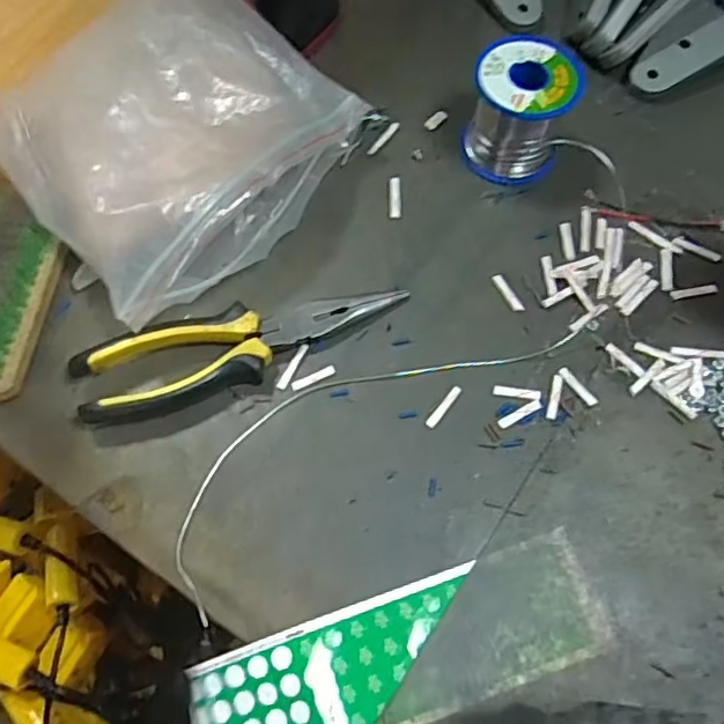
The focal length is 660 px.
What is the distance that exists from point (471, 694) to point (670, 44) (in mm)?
455

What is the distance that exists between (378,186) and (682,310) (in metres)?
0.21

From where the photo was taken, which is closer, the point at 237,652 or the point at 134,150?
the point at 237,652

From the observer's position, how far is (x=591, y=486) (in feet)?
1.18

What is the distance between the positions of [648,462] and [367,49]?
0.36 metres

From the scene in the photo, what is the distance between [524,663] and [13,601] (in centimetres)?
58.9

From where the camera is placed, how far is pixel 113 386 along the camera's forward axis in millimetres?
384

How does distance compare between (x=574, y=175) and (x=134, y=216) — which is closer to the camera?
(x=134, y=216)

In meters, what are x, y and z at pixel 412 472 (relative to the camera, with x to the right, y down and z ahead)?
(0.028, 0.061, 0.364)

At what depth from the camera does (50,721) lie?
0.63 metres

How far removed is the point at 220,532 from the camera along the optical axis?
0.35 meters

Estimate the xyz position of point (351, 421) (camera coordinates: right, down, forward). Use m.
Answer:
(-0.006, 0.034, 0.374)

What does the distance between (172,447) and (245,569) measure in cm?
8.0

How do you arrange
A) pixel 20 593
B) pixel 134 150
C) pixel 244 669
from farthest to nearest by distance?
pixel 20 593 > pixel 134 150 > pixel 244 669

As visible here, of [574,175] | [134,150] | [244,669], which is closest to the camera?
[244,669]

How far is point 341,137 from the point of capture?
424mm

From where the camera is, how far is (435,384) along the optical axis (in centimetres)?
38.4

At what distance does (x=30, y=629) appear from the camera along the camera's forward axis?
2.248 feet

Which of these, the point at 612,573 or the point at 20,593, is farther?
the point at 20,593

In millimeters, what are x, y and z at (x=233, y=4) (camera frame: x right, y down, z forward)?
(-80, -222, 408)

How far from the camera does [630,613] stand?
333mm

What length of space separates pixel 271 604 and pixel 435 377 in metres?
0.15

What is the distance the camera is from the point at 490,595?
337mm
